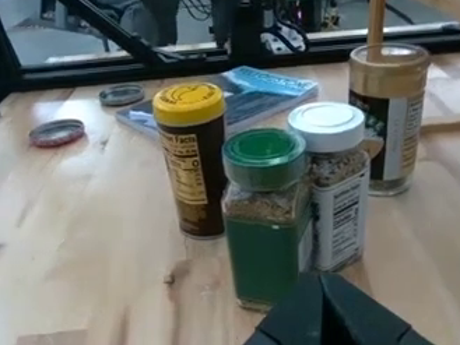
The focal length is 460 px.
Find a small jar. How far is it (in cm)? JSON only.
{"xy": [325, 122], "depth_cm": 26.1}
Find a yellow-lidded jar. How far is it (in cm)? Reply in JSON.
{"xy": [188, 104], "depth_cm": 29.2}
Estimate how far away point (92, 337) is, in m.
0.277
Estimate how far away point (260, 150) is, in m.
0.235
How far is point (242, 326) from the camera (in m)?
0.277
